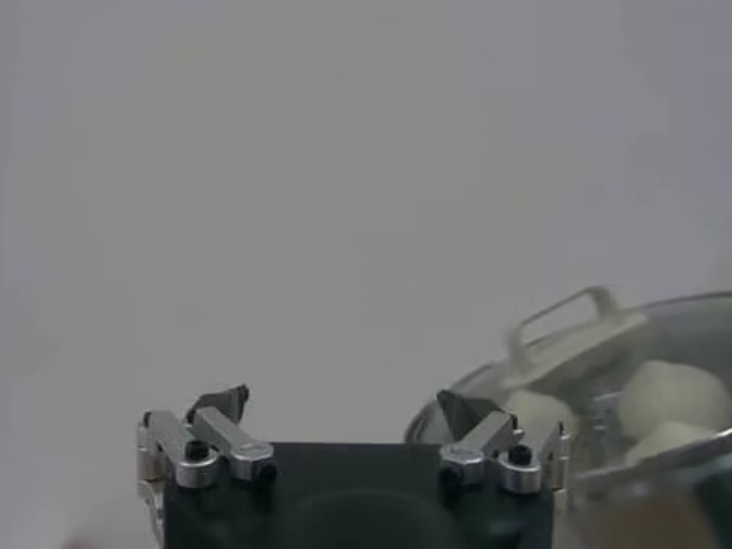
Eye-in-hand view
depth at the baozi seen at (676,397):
17 inches
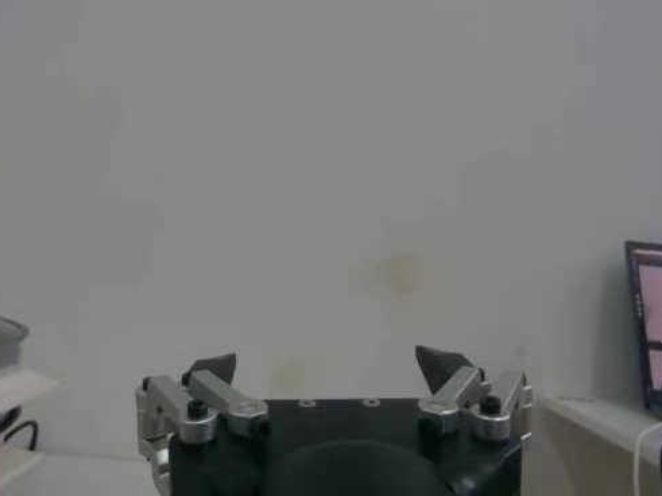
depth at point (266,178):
28 inches
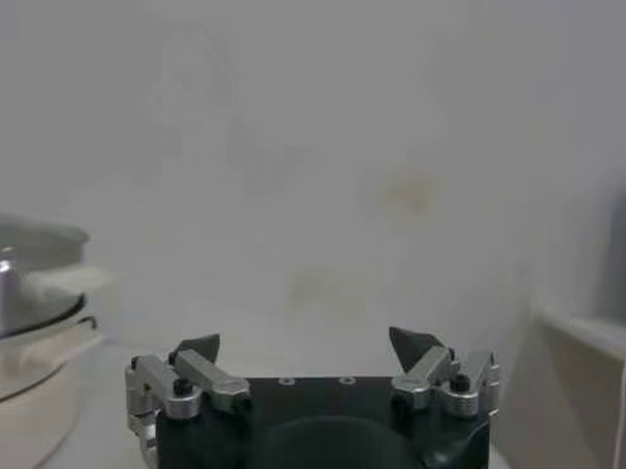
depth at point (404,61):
28 inches
